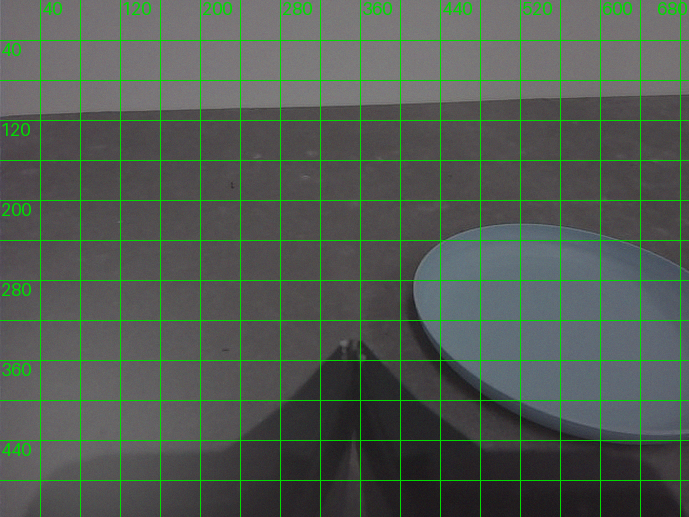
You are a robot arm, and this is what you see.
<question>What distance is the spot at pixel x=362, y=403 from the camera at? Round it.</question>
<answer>Approx. 4 in.</answer>
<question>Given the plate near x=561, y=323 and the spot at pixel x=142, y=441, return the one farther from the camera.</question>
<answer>The plate near x=561, y=323.</answer>
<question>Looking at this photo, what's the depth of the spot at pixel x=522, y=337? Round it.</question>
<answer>Approx. 12 in.</answer>
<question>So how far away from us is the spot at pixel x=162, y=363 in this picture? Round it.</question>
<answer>Approx. 11 in.</answer>
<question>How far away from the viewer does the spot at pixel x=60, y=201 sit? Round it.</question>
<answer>Approx. 18 in.</answer>
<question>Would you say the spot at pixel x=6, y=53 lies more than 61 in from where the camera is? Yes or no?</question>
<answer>No.</answer>
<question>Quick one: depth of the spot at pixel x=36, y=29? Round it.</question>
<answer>Approx. 24 in.</answer>
